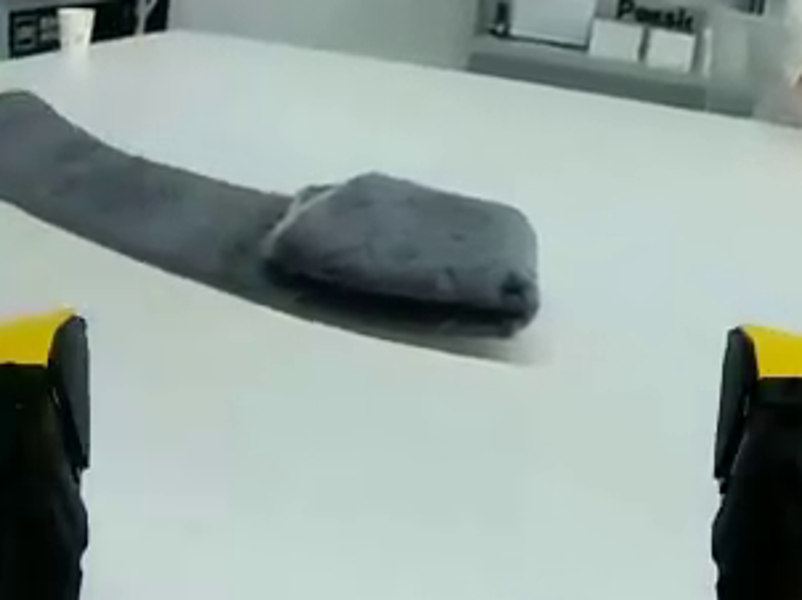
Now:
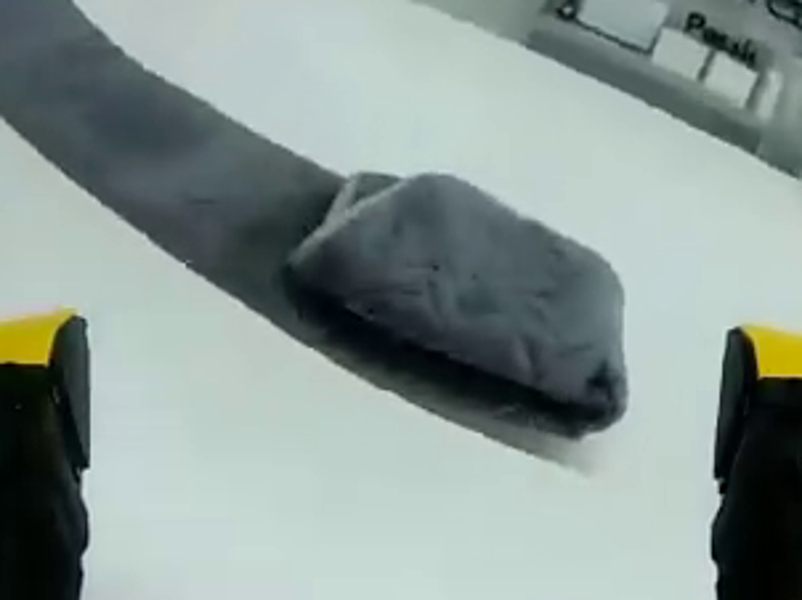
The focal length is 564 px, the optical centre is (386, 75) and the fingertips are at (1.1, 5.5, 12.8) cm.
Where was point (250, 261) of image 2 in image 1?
[238, 265]
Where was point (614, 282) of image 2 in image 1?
[521, 220]
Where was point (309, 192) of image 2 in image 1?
[273, 211]
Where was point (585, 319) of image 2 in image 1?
[495, 247]
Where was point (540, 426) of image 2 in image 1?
[475, 332]
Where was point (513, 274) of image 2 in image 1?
[432, 228]
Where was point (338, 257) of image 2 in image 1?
[295, 242]
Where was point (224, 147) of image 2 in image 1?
[203, 196]
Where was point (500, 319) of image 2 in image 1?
[425, 260]
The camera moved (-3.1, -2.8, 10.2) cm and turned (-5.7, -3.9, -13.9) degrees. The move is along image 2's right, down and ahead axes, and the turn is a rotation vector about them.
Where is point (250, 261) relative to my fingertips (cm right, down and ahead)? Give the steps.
In image 1: (238, 265)
Lens distortion: small
With the camera's turn undone = (238, 265) rotated by (5.7, 3.9, 13.9) degrees = (248, 168)
Disparity in y = 168 - 261 = -93 px
Pixels from centre = 168 - 75 = 93 px
Depth = (focal length * move down - pixels from centre * move ahead) / disparity = (564 * (-2.8) - 93 * 10.2) / (-93) = (-1579.2 - 948.6) / (-93) = -2527.8 / (-93) = 27.2 cm
Right of the camera: about -6.9 cm
Down from the camera: about 9.5 cm
Offset = (right, down, depth) - fingertips = (-6.9, 9.5, 27.2) - (1.1, 5.5, 12.8) = (-8.0, 4.0, 14.4) cm
Is that point where the fingertips would close? no
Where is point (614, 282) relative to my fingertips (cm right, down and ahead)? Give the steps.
In image 1: (521, 220)
Lens distortion: too large to triangulate
Estimated depth: about 28.7 cm
Right of the camera: about 13.0 cm
Down from the camera: about 11.8 cm
Offset = (right, down, depth) - fingertips = (13.0, 11.8, 28.7) - (1.1, 5.5, 12.8) = (11.9, 6.3, 15.9) cm
Is that point where the fingertips would close? no
